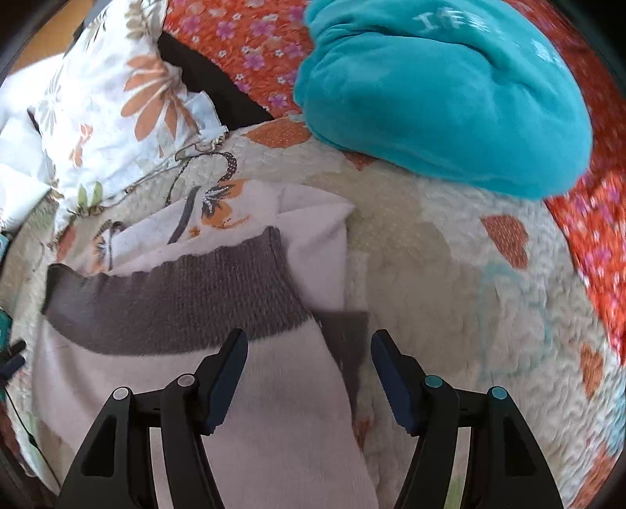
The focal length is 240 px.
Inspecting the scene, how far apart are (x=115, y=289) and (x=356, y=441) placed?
0.231 metres

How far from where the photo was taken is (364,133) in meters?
0.183

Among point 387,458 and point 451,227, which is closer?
point 387,458

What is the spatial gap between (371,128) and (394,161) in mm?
38

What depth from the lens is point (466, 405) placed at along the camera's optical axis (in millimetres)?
62

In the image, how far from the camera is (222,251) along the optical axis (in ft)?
0.569

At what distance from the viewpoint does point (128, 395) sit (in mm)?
60

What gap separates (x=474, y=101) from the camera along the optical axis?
0.391ft

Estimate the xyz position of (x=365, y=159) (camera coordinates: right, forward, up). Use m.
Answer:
(0.056, 0.221, 0.111)

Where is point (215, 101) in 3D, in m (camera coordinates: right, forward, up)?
(-0.147, 0.289, 0.265)

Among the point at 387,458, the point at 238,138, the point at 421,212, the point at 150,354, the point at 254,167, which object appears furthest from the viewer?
the point at 238,138

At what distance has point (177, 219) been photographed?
0.689ft

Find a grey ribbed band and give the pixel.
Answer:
(176, 305)

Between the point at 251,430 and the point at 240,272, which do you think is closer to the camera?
the point at 251,430

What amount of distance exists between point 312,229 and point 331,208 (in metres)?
0.025

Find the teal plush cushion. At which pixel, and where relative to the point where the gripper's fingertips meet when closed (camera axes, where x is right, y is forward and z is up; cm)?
(442,98), offset (10.1, -0.1, 16.7)

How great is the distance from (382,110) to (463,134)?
0.069 m

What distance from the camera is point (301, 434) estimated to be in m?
0.112

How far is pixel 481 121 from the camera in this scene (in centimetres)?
12.6
